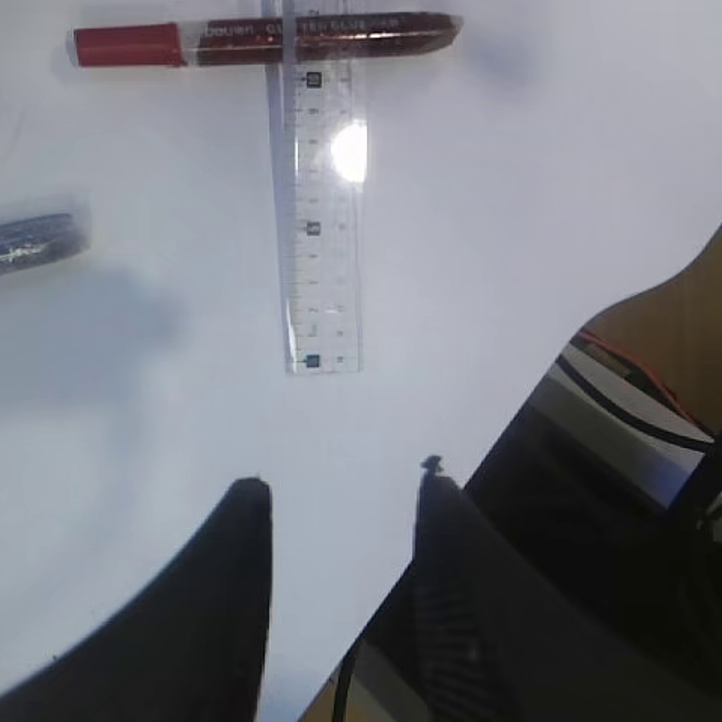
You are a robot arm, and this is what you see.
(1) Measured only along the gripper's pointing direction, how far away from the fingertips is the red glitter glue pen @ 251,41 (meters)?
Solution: The forward offset of the red glitter glue pen @ 251,41 from the gripper's fingertips along the gripper's axis is 0.161 meters.
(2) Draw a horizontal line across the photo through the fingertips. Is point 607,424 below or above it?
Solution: Point 607,424 appears above the fingertips in the photo.
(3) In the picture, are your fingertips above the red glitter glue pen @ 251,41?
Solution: No.
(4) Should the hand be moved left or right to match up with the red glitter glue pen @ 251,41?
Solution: To line up with the red glitter glue pen @ 251,41, the gripper must shift left.
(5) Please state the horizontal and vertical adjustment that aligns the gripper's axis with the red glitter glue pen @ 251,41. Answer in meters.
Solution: Aligning the claw with the red glitter glue pen @ 251,41 in the tool frame takes 0.029 meters left and 0.076 meters up.
